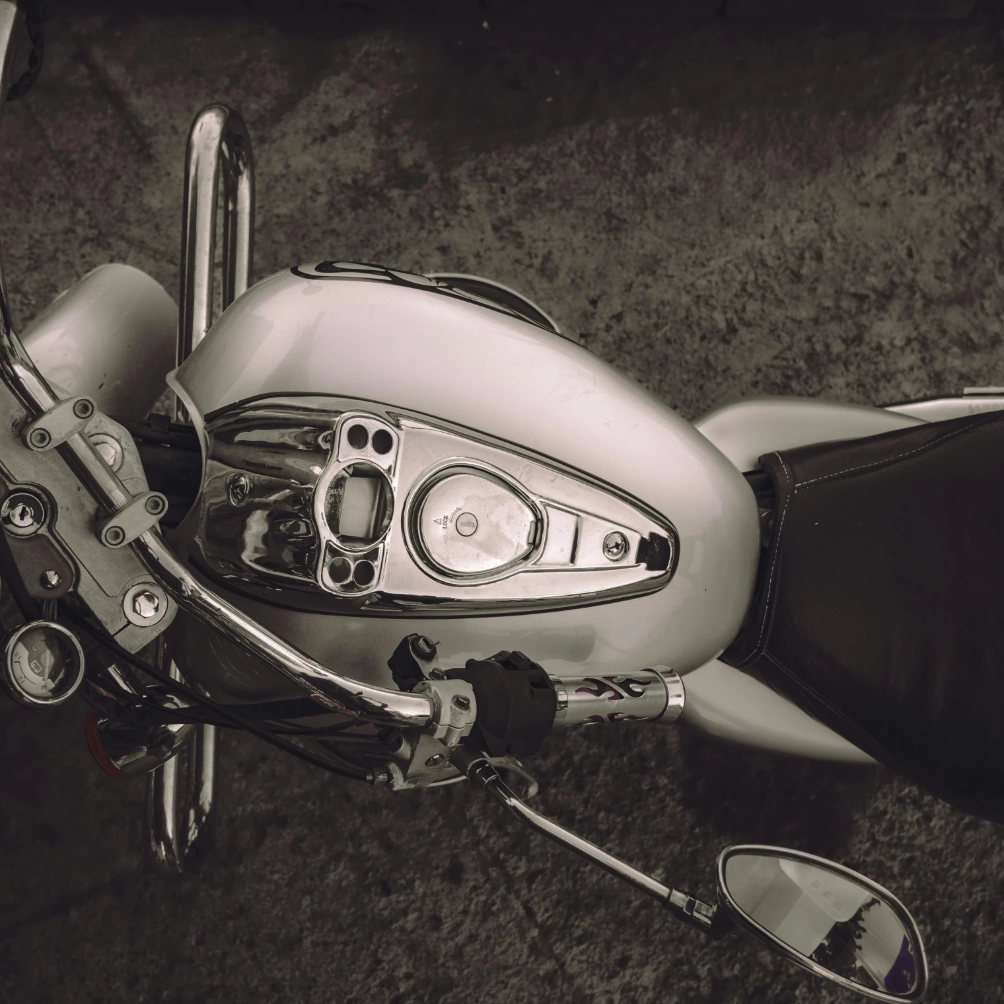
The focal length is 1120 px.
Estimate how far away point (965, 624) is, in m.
0.866
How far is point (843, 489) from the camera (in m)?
0.907
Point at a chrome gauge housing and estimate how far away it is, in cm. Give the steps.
Position in the image: (409, 517)
Opposite edges: (200, 489), (675, 554)
Size in the image = √((675 - 200)² + (554 - 489)²) = 479 px
Physical size ≈ 32.8 cm
Distance from the camera = focal length · physical size / size in the image = 1120 · 32.8 / 479 = 76.7 cm
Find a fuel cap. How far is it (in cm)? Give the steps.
Position in the image: (473, 523)
Opposite edges: (414, 512), (537, 537)
Size in the image = √((537 - 414)² + (537 - 512)²) = 126 px
Physical size ≈ 8.5 cm
Distance from the camera = focal length · physical size / size in the image = 1120 · 8.5 / 126 = 75.6 cm
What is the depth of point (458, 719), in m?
0.676
